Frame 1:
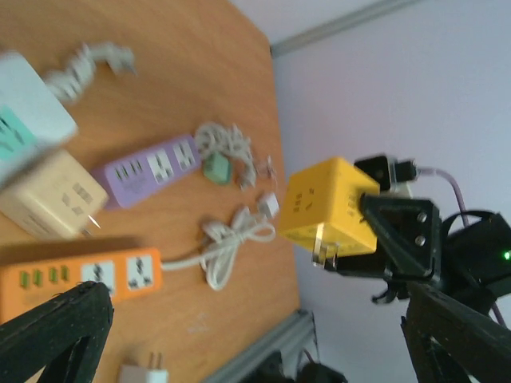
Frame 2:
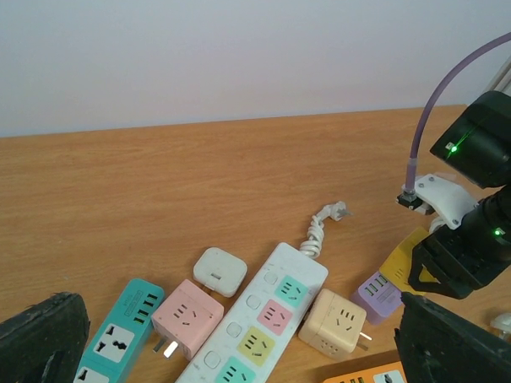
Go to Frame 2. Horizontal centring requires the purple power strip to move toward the left.
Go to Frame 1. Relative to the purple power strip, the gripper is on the right.
